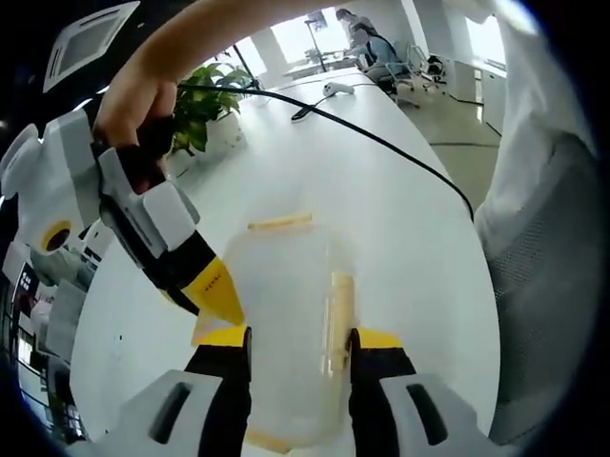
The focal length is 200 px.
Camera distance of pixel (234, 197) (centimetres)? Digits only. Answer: 37.8
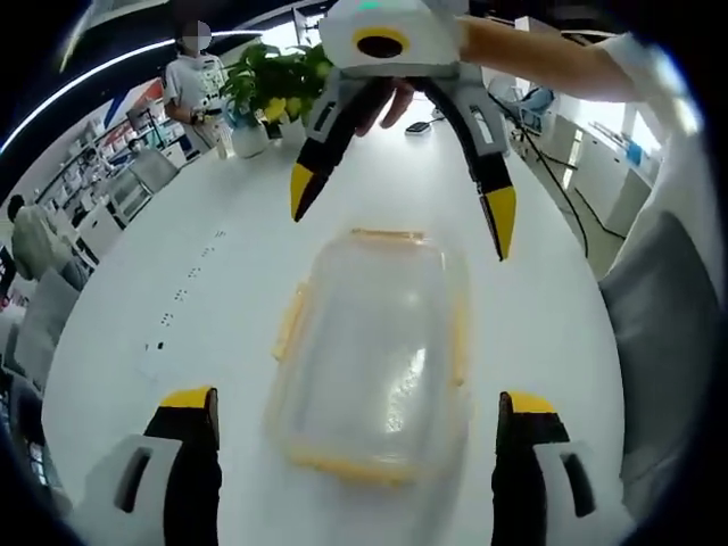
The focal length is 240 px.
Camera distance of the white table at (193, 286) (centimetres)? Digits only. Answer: 29.1
